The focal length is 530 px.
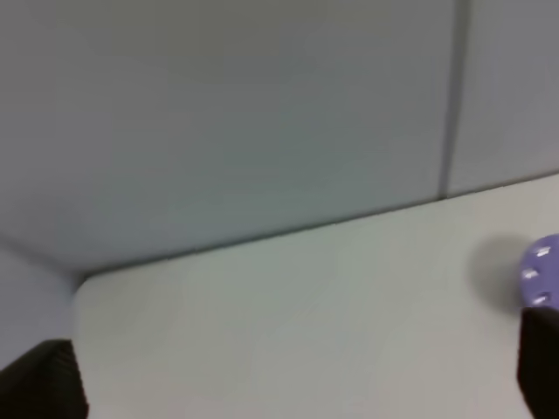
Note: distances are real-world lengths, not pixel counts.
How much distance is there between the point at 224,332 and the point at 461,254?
0.236m

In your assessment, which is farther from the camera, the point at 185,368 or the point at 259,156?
the point at 185,368

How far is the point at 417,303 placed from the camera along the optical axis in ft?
1.599

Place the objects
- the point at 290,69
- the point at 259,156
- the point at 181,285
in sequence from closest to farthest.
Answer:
the point at 290,69
the point at 259,156
the point at 181,285

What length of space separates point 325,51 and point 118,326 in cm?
36.6

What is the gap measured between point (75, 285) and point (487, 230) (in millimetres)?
422

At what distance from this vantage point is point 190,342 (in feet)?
1.699

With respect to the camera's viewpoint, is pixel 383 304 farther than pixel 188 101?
Yes

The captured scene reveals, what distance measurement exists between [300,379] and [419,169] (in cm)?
21.5

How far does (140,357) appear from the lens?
1.714 feet

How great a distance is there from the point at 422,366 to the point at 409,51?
0.278m

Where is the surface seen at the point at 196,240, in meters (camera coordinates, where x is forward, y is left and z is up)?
(0.527, 0.083, -0.034)

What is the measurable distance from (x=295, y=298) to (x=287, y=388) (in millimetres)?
81

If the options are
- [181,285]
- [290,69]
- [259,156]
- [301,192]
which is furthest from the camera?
[181,285]

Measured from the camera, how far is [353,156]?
1.382 ft

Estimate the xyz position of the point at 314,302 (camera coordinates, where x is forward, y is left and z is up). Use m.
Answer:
(0.508, -0.033, -0.092)

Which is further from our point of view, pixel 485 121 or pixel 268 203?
pixel 268 203

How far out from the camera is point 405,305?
19.23 inches

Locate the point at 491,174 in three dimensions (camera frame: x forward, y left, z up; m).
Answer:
(0.487, -0.193, 0.029)

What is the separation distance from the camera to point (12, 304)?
477 mm

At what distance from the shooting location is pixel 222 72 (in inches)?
12.29

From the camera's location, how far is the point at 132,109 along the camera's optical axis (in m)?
0.331

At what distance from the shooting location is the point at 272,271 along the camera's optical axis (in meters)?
0.529
